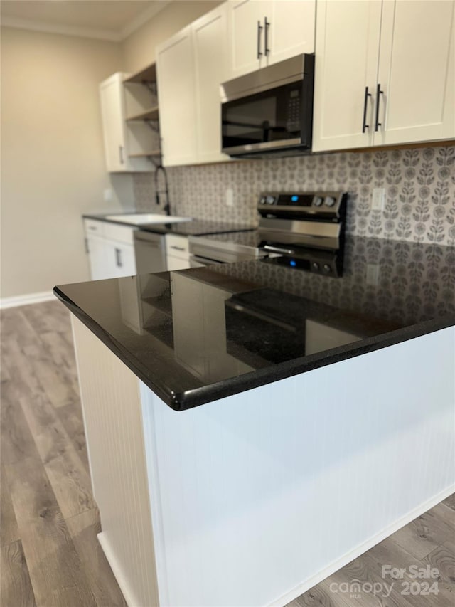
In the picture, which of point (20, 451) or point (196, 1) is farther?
point (196, 1)

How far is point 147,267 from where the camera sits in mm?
3393

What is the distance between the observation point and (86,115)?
15.0 ft

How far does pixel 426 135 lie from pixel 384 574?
148cm

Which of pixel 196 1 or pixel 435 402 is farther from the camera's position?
pixel 196 1

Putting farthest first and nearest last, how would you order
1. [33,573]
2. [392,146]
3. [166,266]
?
[166,266] > [392,146] > [33,573]

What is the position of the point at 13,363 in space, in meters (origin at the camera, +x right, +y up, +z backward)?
(-1.47, -0.41, -3.04)

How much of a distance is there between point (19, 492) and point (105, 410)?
3.00 feet

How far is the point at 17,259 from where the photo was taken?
4477mm

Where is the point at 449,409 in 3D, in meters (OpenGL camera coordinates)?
(0.75, -0.36, -1.49)

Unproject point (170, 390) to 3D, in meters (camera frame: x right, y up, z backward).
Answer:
(-0.09, -0.14, -0.70)

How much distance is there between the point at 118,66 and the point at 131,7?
85cm

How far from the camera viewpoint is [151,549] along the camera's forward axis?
0.98 m

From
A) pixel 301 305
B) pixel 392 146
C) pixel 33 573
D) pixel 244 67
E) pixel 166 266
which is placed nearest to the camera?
pixel 301 305

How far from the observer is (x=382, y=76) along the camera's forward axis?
67.7 inches

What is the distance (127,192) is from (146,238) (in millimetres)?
1910

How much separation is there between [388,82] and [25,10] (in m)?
3.61

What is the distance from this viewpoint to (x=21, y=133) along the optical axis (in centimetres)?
429

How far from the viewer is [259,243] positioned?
8.00 feet

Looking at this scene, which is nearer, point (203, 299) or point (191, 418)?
point (191, 418)

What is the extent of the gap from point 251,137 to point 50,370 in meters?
1.93

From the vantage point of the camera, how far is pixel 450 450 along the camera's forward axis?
5.17 feet

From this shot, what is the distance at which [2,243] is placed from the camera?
14.4 ft
